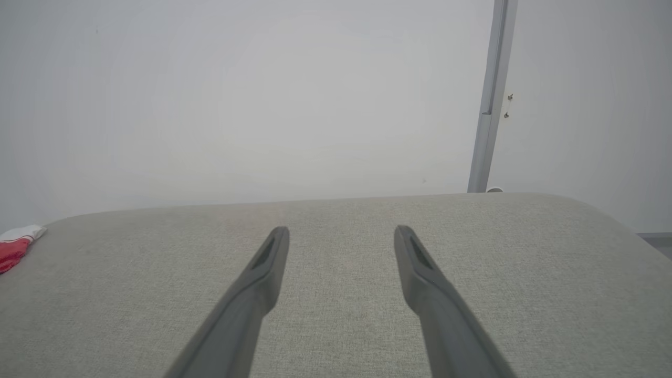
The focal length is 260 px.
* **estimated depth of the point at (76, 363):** 22.9 cm
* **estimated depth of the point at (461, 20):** 48.0 cm
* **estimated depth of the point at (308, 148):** 59.8 cm
